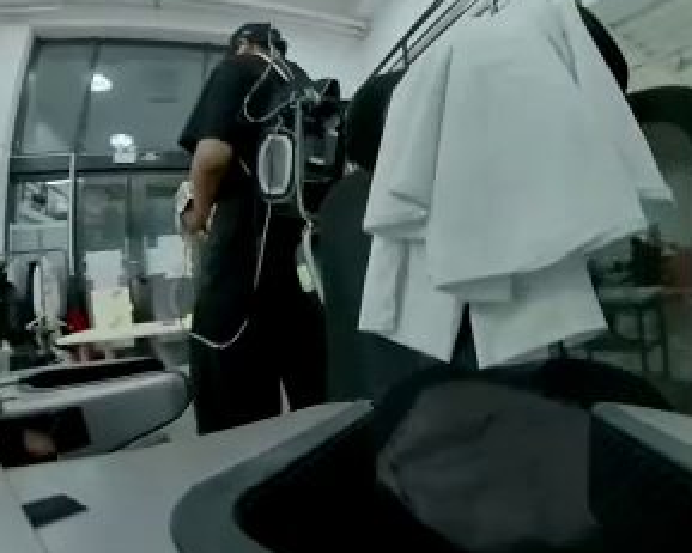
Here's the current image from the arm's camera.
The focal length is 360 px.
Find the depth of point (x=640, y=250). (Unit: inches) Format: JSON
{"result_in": 9.7}
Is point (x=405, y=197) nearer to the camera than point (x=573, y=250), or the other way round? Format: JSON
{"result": "point (x=573, y=250)"}
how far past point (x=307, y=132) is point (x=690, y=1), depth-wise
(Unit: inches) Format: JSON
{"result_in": 18.0}
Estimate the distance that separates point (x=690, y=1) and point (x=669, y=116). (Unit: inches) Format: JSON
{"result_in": 118.9}
